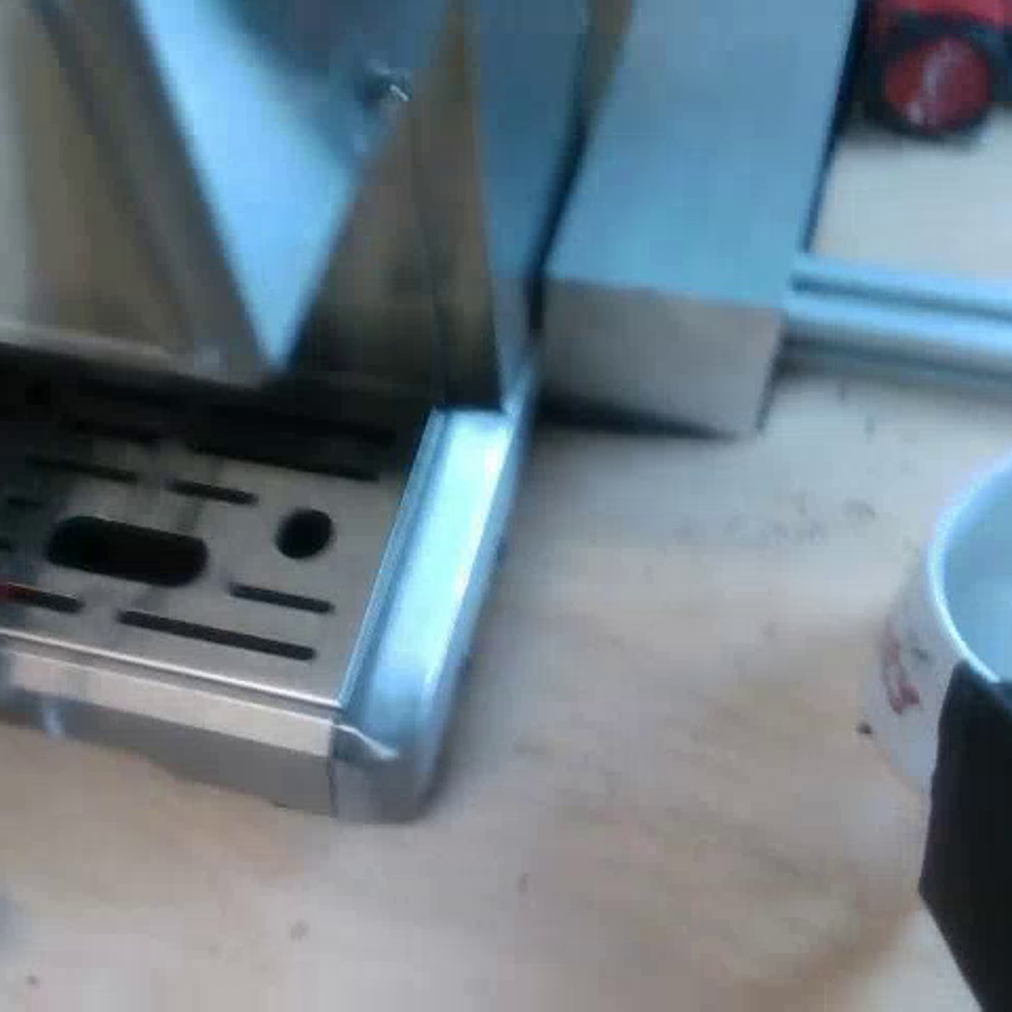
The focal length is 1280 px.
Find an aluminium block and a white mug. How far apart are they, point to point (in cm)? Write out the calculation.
Aluminium block: at (682, 213), depth ≈ 42.9 cm
White mug: at (985, 591), depth ≈ 41.5 cm
Difference across the image ≈ 15.6 cm
Depth difference = 42.9 - 41.5 = 1.4 cm
Straight-line distance = √(difference across the image² + depth difference²) = √(15.6² + 1.4²) = 15.7 cm
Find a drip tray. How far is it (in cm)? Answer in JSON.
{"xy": [60, 578], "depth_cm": 41.6}
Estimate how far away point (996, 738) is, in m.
0.092
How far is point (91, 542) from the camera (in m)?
0.426
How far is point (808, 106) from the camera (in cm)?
45.2
